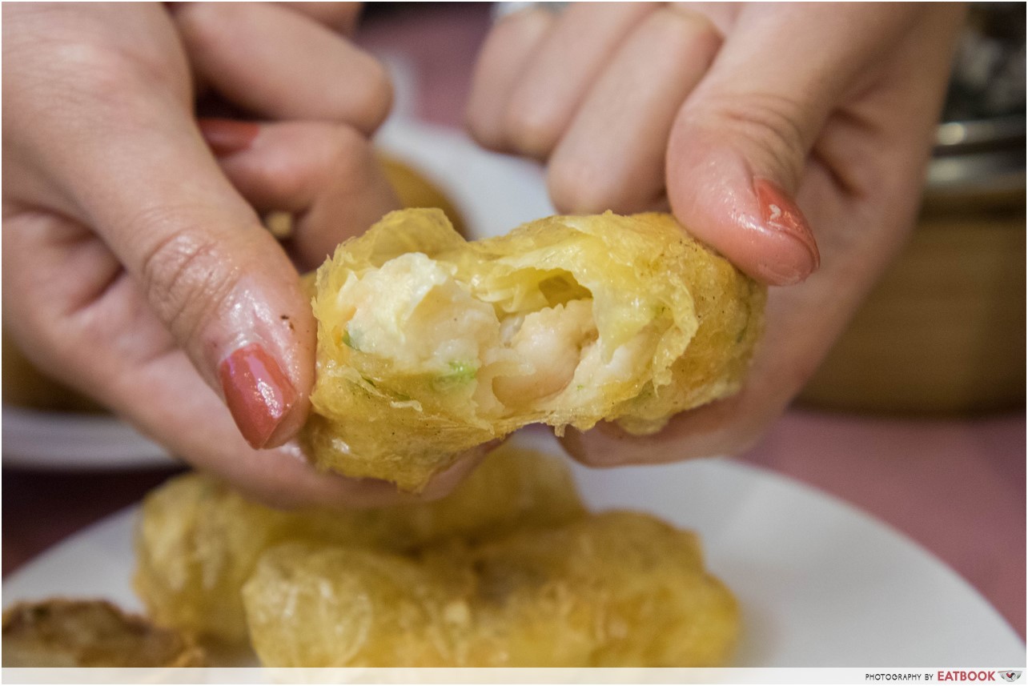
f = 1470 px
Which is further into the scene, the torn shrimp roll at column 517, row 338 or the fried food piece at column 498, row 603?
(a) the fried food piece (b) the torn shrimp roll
(a) the fried food piece

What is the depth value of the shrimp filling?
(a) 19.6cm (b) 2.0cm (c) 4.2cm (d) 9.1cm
(a) 19.6cm

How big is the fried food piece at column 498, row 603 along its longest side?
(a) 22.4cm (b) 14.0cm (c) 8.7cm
(c) 8.7cm

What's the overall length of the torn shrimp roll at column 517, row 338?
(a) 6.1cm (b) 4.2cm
(a) 6.1cm

